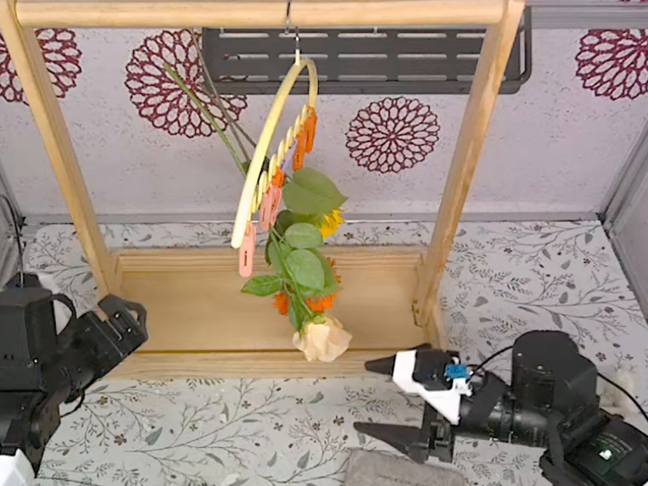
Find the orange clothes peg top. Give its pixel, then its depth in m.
(310, 125), 0.958 m
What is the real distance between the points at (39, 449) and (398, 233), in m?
0.838
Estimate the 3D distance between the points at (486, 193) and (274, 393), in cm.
60.0
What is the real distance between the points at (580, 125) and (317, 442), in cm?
73.2
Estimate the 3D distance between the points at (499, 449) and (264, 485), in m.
0.355
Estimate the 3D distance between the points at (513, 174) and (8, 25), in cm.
92.4
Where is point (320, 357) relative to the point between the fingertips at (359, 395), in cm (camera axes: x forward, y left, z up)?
14.1, 3.4, 2.4
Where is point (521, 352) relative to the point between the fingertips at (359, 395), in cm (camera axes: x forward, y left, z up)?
-11.8, -13.1, 6.0
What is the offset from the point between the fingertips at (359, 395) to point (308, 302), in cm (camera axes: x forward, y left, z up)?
15.8, 4.9, 9.5
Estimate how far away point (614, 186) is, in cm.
122.4
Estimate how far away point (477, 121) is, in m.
0.744
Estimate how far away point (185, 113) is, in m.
1.110
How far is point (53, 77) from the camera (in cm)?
104.0
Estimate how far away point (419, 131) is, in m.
1.148
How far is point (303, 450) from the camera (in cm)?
93.4
